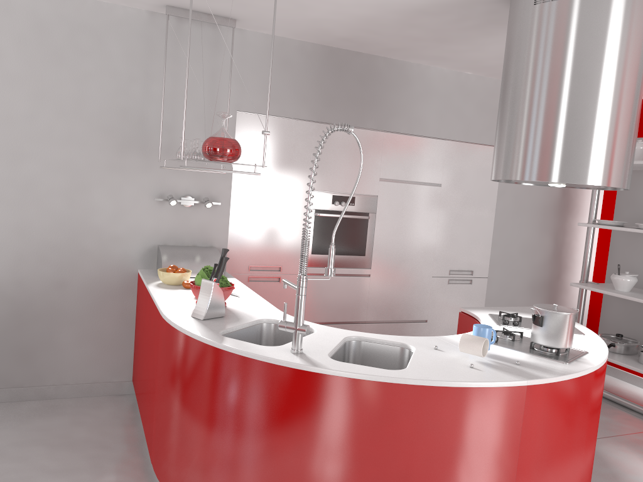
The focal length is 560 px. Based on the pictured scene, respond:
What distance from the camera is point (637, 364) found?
422cm

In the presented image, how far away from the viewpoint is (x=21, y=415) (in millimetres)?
3410

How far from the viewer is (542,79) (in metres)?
2.52

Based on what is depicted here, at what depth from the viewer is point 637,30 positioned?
245 cm

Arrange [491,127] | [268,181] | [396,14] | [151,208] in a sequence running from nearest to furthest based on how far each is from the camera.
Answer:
1. [396,14]
2. [151,208]
3. [268,181]
4. [491,127]

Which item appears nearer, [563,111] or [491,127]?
[563,111]

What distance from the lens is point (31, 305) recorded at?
3.59 meters

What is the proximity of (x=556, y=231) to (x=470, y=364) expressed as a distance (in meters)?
3.52

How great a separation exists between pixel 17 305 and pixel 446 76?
3.62 m

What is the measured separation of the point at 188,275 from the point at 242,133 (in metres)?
1.18

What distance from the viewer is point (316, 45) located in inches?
163

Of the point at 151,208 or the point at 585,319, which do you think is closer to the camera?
the point at 151,208

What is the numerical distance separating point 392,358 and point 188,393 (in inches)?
35.7

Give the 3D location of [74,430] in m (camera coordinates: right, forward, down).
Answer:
(-1.45, 3.27, 1.12)

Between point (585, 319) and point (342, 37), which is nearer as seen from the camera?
point (342, 37)

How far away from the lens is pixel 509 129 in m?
2.66

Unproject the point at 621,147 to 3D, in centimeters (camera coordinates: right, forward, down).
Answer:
(135, 249, -42)

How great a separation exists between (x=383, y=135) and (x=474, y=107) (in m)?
0.91

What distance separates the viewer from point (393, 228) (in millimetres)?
4574

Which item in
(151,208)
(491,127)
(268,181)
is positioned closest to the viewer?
(151,208)

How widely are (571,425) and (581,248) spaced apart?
11.7 ft

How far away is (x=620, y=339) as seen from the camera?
455 cm

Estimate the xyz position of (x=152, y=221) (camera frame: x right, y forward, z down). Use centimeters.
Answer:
(-116, 382, -14)
